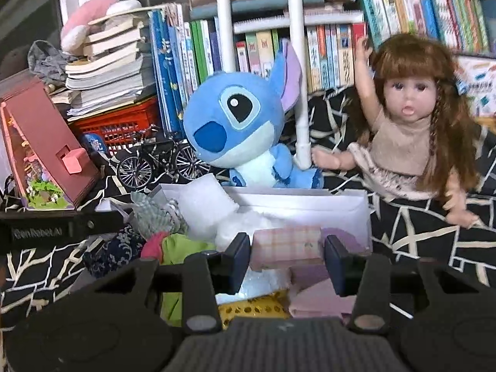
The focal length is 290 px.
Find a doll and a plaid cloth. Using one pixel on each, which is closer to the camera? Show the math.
Doll: pixel (413, 112), depth ≈ 31.3 cm
Plaid cloth: pixel (278, 248), depth ≈ 15.1 cm
Comparison: 15.1 < 31.3
Answer: plaid cloth
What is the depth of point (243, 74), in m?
0.355
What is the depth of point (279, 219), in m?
0.355
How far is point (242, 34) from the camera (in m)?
0.431
